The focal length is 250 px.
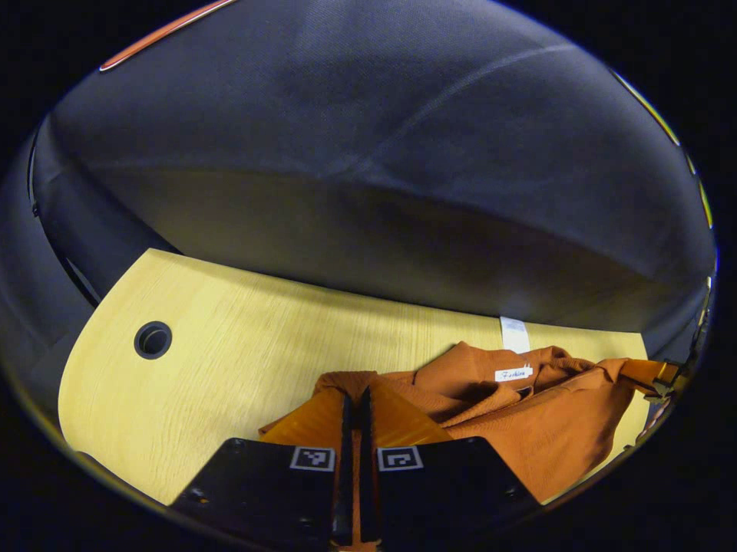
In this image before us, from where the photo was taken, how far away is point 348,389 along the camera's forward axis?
0.130m

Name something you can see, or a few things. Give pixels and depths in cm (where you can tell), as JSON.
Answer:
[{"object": "light wooden table", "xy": [241, 353], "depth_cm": 19.5}, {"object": "orange garment", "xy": [540, 422]}]

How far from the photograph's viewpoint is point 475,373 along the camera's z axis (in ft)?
0.622

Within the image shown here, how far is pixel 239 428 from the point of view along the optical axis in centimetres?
14.5

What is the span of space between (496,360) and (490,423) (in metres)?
0.082

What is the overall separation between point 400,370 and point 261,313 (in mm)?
146

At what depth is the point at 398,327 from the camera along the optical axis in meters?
0.230

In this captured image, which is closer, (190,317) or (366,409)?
(366,409)

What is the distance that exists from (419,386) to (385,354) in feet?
0.147

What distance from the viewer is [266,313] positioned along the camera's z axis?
0.224 meters

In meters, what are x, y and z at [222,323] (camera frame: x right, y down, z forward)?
(-0.146, 0.053, 0.210)

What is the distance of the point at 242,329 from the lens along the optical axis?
0.691 ft

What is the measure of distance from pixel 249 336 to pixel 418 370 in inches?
6.28

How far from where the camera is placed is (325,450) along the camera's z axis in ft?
0.199

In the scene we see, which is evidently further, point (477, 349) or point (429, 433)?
point (477, 349)

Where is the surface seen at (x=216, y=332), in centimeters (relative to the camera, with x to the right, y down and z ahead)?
(-14.8, 6.2, 20.1)

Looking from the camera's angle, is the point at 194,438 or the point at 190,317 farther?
the point at 190,317

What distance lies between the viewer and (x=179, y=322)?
0.642 feet
